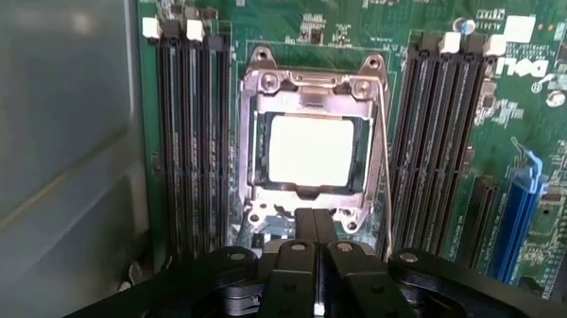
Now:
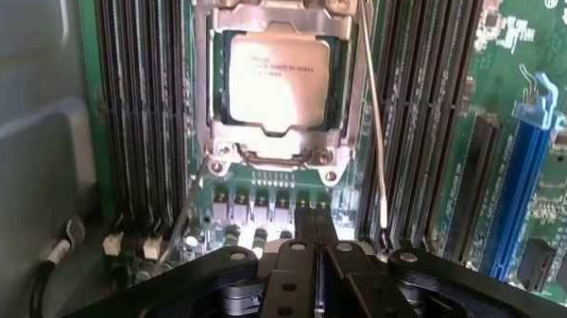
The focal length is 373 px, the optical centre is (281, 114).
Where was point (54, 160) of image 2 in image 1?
[121, 217]
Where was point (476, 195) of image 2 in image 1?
[475, 243]
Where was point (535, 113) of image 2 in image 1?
[524, 178]
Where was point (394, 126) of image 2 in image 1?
[406, 186]
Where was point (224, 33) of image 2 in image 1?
[266, 113]
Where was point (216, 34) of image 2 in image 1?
[259, 114]
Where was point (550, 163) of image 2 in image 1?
[538, 215]
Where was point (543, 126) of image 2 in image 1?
[531, 191]
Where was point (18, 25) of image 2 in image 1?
[104, 116]
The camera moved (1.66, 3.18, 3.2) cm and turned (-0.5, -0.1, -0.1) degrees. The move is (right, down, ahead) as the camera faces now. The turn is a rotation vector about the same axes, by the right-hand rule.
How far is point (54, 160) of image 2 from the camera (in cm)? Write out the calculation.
In image 1: (121, 217)
Lens distortion: small
Corrected for the turn = (121, 217) rotated by (0.5, 0.1, 0.1) degrees = (122, 213)
Parallax in x = 122 - 54 = 68 px
Pixels from centre = 122 - 281 = -159 px
Depth = (focal length * move right - pixels from centre * move ahead) / parallax = (373 * 1.66 - (-159) * 3.2) / 68 = (619.18 - (-508.8)) / 68 = 1127.98 / 68 = 16.6 cm
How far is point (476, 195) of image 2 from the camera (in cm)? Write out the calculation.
In image 1: (475, 243)
Lens distortion: small
Corrected for the turn = (475, 243) rotated by (0.5, 0.1, 0.1) degrees = (475, 240)
Parallax in y = 240 - 195 = 45 px
Pixels from centre = 240 - 114 = 126 px
Depth = (focal length * move down - pixels from centre * move ahead) / parallax = (373 * 3.18 - 126 * 3.2) / 45 = (1186.14 - 403.2) / 45 = 782.94 / 45 = 17.4 cm
